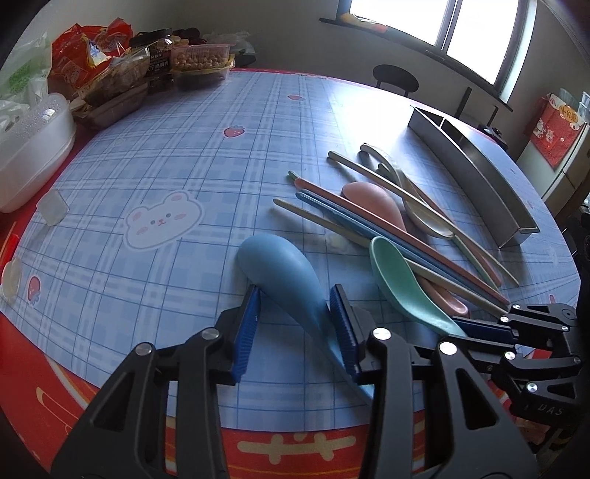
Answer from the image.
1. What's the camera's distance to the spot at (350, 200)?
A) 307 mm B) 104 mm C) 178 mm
C)
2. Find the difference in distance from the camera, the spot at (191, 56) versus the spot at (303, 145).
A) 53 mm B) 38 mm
B)
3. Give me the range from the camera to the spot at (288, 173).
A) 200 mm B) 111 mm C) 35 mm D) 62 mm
A)
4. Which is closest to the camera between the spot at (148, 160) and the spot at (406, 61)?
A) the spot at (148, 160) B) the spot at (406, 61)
A)
